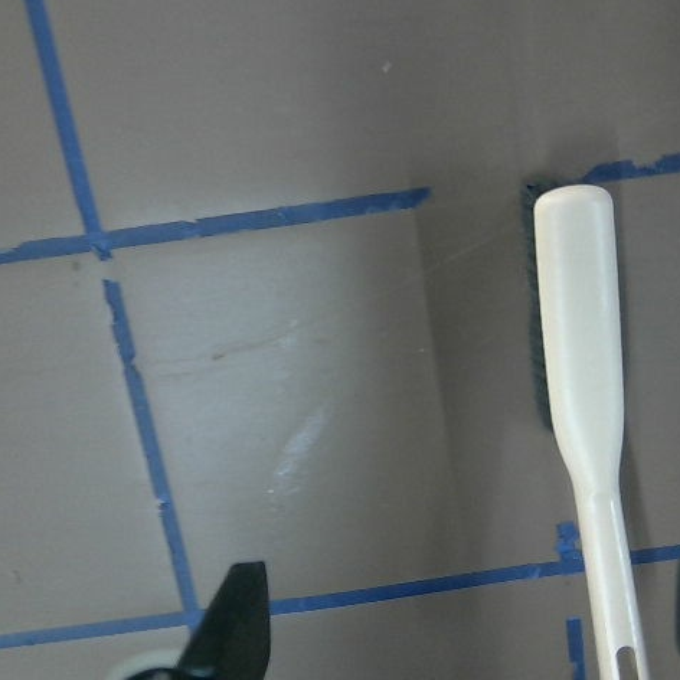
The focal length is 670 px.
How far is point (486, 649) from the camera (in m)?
0.461
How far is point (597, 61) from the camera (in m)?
0.371
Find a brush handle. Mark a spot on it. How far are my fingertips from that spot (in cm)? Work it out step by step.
Where the fingertips would meet: at (467, 575), depth ≈ 16.0 cm
Brush handle: at (574, 218), depth ≈ 35.1 cm
Ahead = object depth - fingertip depth = 35.1 - 16.0 = 19.1 cm
Right of the fingertips ≈ 7.0 cm
Down from the fingertips ≈ -11.9 cm
Straight-line distance = sqrt(ahead^2 + right^2 + down^2) = sqrt(19.1^2 + 7.0^2 + (-11.9)^2) = 23.6 cm
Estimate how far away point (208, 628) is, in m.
0.117
